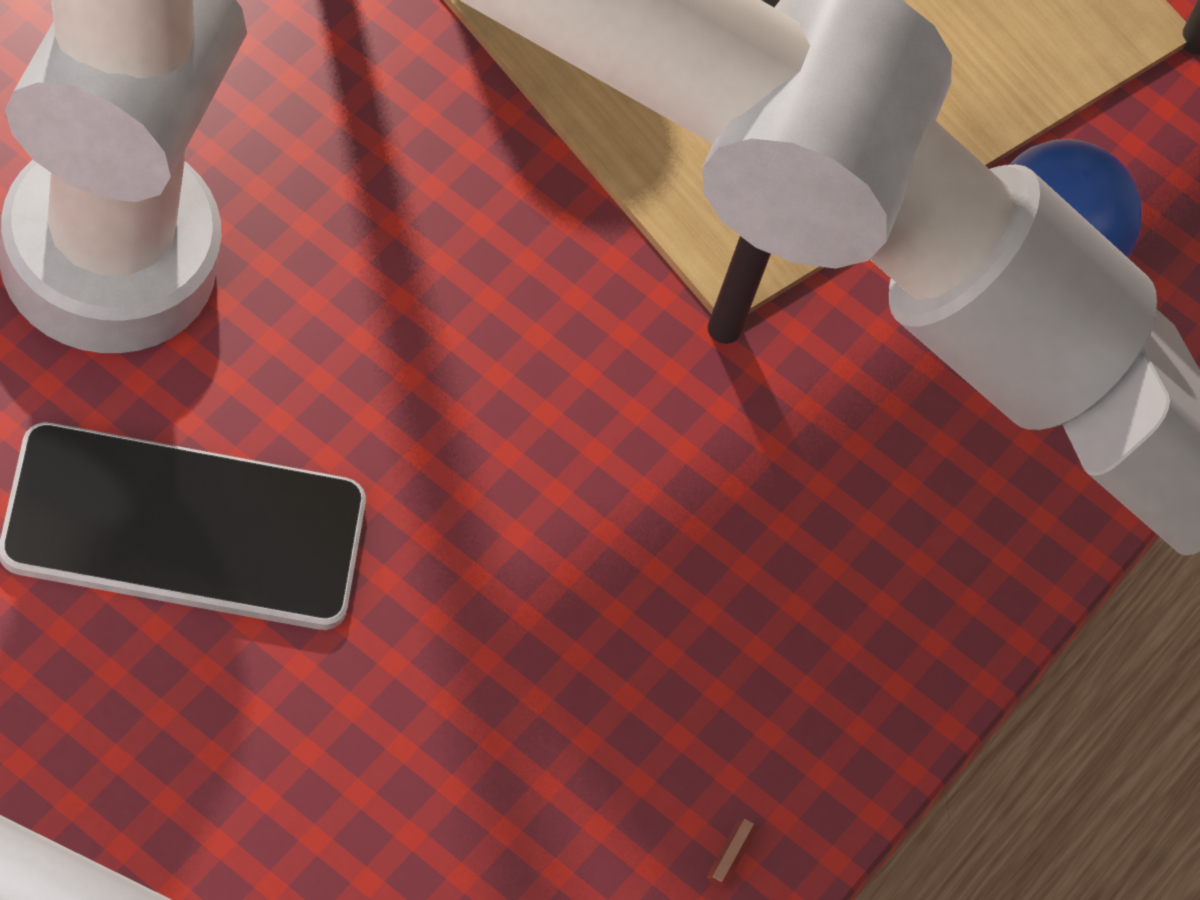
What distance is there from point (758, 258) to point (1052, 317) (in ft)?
0.81

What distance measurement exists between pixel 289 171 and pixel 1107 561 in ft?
1.29

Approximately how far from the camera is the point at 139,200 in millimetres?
1536

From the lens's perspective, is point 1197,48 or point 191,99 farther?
point 1197,48

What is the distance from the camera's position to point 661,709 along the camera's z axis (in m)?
1.60

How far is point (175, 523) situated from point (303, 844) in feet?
0.48

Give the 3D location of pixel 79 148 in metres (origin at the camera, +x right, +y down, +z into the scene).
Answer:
(-0.204, -0.118, 1.521)

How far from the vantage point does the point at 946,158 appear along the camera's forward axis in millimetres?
1394

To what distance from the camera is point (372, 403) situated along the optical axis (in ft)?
5.41

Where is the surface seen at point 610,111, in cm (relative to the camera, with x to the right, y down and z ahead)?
(0.5, -15.1, 173.6)

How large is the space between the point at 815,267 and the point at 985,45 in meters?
0.15

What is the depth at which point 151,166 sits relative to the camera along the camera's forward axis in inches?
59.57

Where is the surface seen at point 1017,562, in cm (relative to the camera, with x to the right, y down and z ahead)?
(17.9, 4.8, 166.3)

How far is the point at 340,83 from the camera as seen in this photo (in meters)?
1.73

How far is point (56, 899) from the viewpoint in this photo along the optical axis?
114.5 cm

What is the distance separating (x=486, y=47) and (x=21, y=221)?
24.2 centimetres

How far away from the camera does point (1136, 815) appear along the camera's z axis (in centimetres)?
267.3

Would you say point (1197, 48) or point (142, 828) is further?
point (1197, 48)

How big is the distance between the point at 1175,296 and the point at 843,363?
161 mm

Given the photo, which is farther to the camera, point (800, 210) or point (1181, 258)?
point (1181, 258)

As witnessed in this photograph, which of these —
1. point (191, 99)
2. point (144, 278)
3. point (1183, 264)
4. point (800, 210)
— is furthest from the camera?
point (1183, 264)

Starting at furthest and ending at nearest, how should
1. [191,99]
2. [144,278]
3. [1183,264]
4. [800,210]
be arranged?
[1183,264] > [144,278] > [191,99] > [800,210]

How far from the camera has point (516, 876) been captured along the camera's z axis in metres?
1.55
